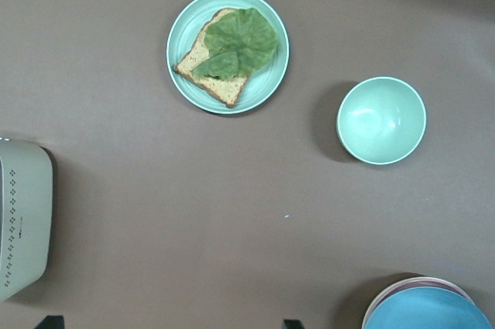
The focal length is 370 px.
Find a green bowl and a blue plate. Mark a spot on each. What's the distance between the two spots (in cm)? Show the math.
Green bowl: at (382, 111), depth ≈ 59.6 cm
Blue plate: at (264, 82), depth ≈ 60.9 cm
Gap in the image plane ≈ 19.7 cm
Depth gap = 60.9 − 59.6 = 1.3 cm
Straight-line distance = √(gap in the image plane² + depth gap²) = √(19.7² + 1.3²) = 19.7 cm
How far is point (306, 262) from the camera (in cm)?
64.0
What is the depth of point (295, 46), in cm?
61.3
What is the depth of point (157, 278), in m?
0.656
